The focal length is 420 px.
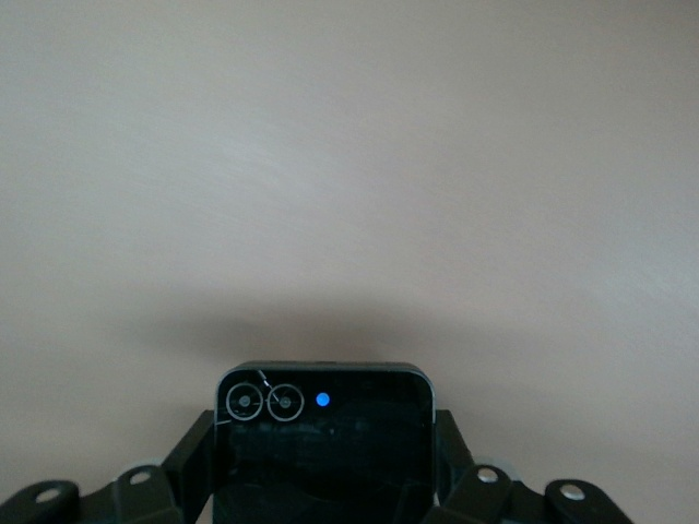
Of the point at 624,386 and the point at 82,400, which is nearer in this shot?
the point at 82,400

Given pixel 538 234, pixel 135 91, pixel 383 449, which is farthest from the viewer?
pixel 538 234

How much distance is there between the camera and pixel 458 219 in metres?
0.222

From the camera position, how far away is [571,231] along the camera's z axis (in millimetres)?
230

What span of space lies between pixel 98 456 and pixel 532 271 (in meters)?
0.243

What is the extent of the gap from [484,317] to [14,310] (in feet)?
0.769

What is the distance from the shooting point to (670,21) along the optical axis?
0.229 metres

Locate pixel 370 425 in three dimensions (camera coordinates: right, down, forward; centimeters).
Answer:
(0.6, 5.3, 14.3)

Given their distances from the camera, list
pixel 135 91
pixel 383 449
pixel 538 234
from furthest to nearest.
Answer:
pixel 538 234
pixel 135 91
pixel 383 449

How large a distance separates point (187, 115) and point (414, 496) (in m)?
0.193

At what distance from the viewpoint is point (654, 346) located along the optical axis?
23.8 centimetres

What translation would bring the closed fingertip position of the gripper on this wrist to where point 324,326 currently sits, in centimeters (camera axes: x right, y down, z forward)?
(-0.4, -3.1, 5.4)

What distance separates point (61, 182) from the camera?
20.1 cm

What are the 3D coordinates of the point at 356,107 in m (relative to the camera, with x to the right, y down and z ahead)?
(0.002, -0.081, 0.214)

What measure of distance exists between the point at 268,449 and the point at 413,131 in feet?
0.534

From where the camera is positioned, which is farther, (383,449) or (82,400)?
(82,400)

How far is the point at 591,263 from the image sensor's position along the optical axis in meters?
0.232

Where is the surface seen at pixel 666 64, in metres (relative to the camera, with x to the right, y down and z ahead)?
(0.172, -0.111, 0.230)

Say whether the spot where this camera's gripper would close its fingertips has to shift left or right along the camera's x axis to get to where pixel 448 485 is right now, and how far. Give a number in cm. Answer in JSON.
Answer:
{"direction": "right", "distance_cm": 3.8}

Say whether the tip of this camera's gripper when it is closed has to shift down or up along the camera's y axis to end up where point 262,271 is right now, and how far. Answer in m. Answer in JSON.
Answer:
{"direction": "up", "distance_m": 0.060}

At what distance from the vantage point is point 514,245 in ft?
0.743

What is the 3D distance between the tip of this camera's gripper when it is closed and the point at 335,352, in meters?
0.058

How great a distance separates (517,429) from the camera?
0.762 feet

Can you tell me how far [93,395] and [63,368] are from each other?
0.063ft

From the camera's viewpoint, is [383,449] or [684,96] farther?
[684,96]

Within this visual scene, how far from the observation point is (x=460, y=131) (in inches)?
8.66

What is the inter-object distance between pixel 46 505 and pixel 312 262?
0.461 feet
